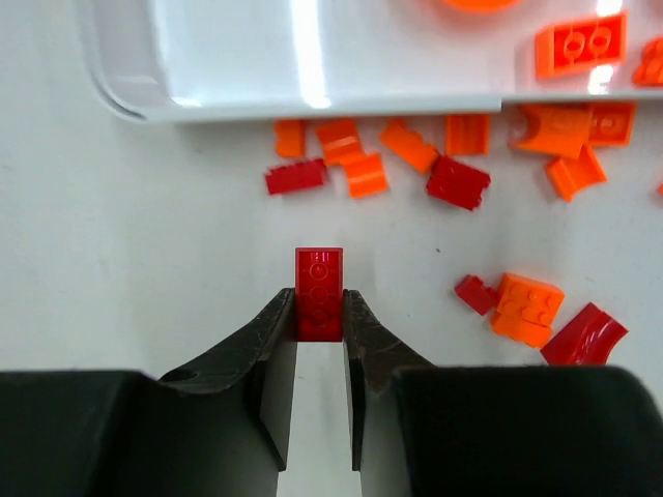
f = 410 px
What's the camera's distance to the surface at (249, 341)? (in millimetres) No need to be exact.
95 mm from the camera.
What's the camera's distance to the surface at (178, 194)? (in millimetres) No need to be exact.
186 mm from the camera.
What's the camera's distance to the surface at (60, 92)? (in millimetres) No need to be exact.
179 mm from the camera.
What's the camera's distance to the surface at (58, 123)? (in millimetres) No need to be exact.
184 mm from the camera.
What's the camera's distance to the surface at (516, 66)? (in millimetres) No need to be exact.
149 mm from the camera.
